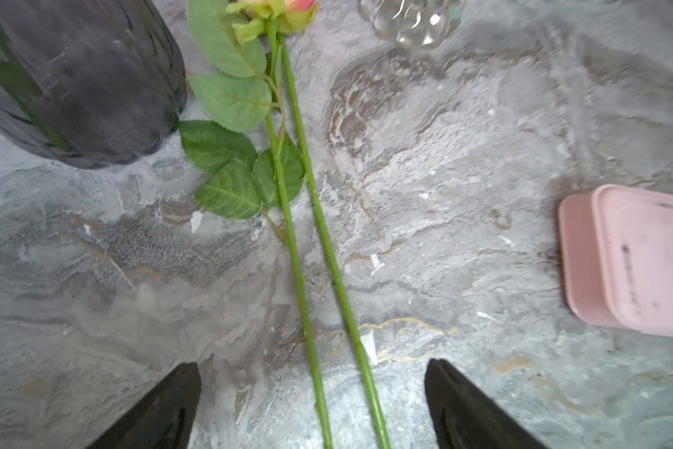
The pink case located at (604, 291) lies ahead of the gripper tips, along the gripper axis, by 64 mm.
Compared with the jaws, the stem located at (361, 353) is off to the right.
For the fingertips to be even with the stem located at (361, 353), the arm must advance 43 mm.
To reach the pink case, the hand has to go right.
